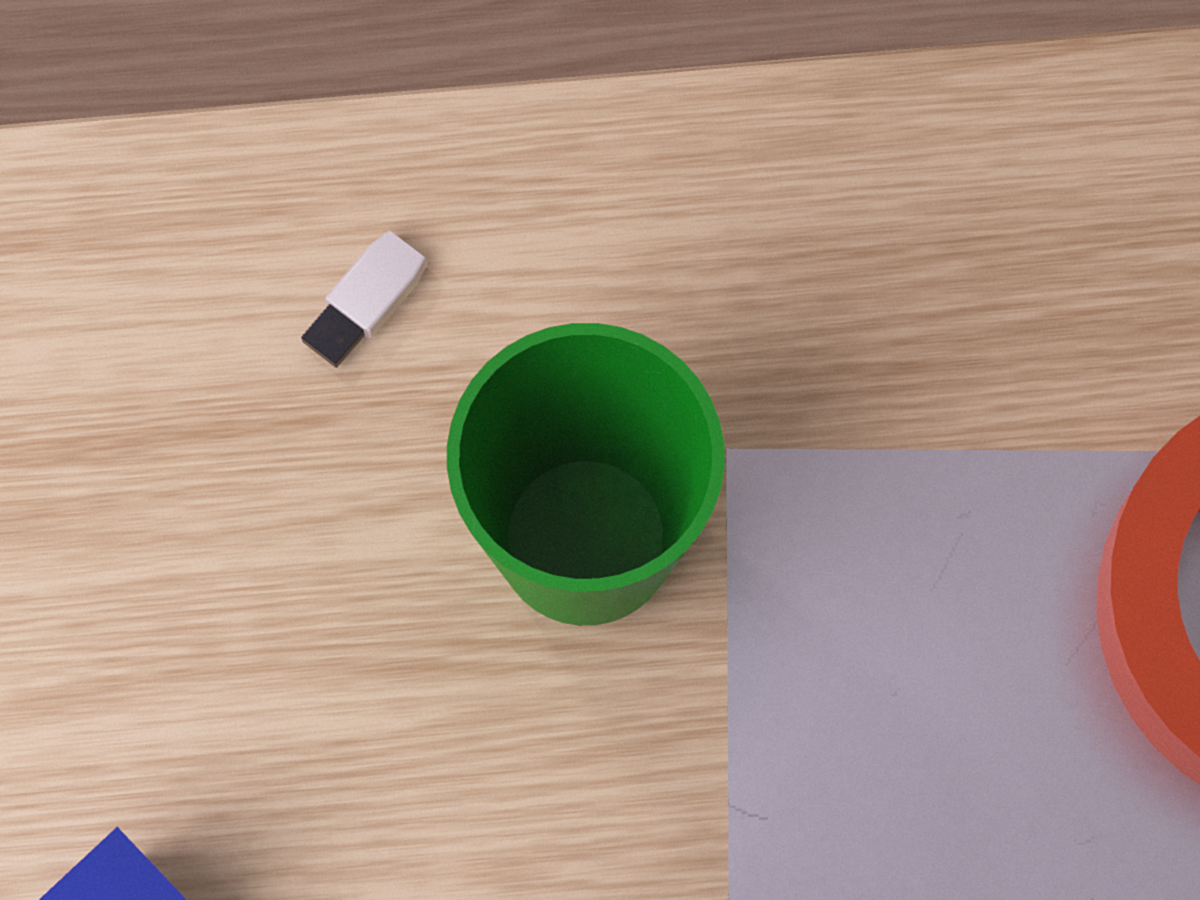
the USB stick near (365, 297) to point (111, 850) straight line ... 7 inches
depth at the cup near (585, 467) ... 34 inches
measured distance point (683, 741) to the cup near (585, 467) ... 3 inches
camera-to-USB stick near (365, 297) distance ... 34 inches
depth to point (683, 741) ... 33 inches
